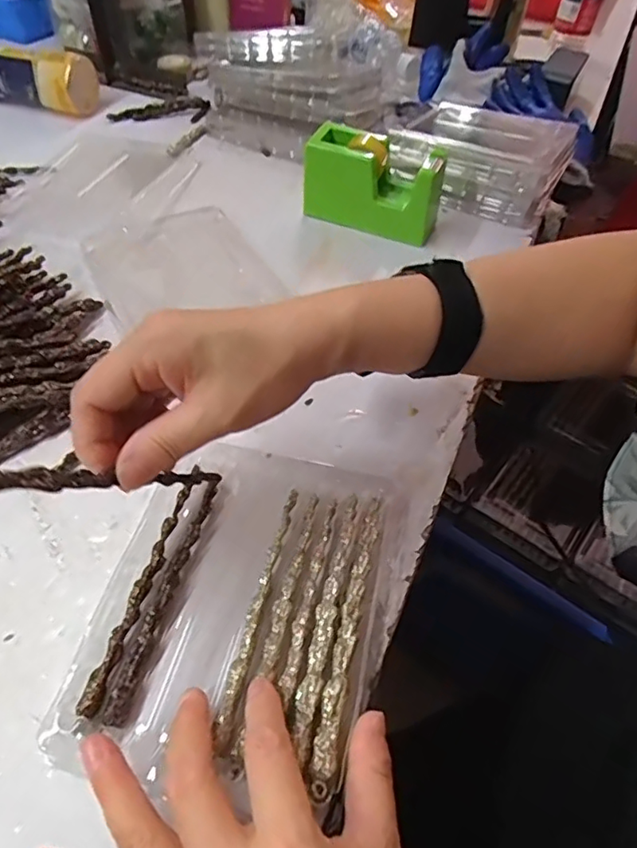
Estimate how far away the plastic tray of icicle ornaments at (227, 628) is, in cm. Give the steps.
Endpoints: (229, 448), (155, 801)
Actual span ≈ 19.9 cm
Span in pixels = sqrt((229 - 155)^2 + (801 - 448)^2) = 361 px
Focal length ≈ 570 px
Depth = focal length * actual span / span in pixels = 570 * 19.9 / 361 = 31.4 cm
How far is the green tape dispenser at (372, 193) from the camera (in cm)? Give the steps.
Endpoints: (303, 164), (439, 203)
Actual span ≈ 13.9 cm
Span in pixels = sqrt((439 - 303)^2 + (203 - 164)^2) = 141 px
Depth = focal length * actual span / span in pixels = 570 * 13.9 / 141 = 56.2 cm
